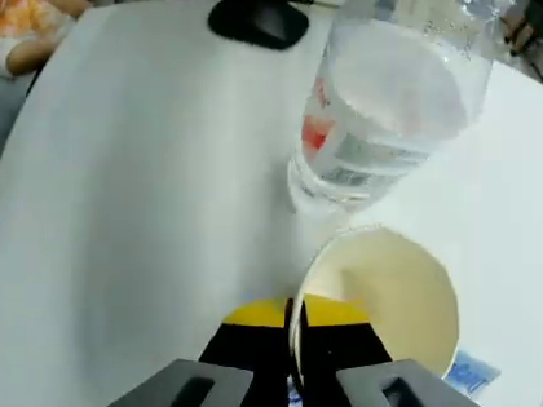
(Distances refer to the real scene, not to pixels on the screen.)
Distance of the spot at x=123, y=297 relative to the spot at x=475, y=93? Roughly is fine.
Approx. 20 cm.
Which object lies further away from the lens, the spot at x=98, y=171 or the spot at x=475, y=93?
The spot at x=98, y=171.
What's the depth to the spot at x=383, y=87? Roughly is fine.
Approx. 6 cm.
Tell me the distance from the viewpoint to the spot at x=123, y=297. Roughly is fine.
Approx. 15 cm.
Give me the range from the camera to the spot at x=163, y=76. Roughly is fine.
Approx. 20 cm.
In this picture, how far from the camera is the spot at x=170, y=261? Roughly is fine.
Approx. 16 cm.
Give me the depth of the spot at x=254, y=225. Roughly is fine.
Approx. 17 cm.
